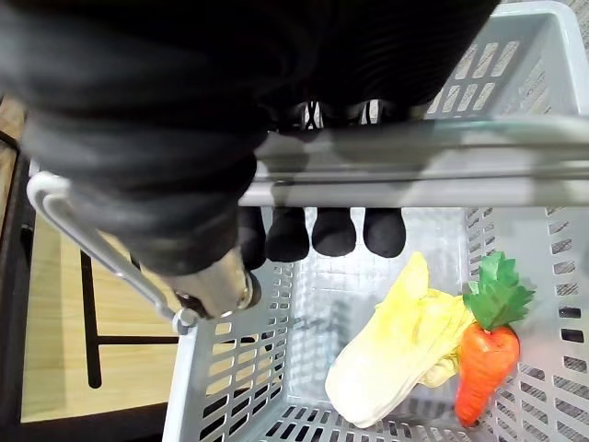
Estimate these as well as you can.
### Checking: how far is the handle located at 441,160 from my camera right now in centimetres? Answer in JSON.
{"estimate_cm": 8.1}

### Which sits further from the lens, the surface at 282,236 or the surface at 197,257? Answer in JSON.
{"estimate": "surface at 282,236"}

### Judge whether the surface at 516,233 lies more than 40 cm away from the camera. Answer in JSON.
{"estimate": false}

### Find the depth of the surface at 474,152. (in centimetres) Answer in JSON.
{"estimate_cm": 7.9}

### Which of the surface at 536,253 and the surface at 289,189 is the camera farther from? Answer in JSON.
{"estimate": "surface at 536,253"}

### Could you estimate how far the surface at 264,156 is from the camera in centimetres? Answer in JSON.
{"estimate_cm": 9.0}

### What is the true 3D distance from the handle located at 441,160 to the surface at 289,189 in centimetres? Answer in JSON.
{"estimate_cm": 4.7}

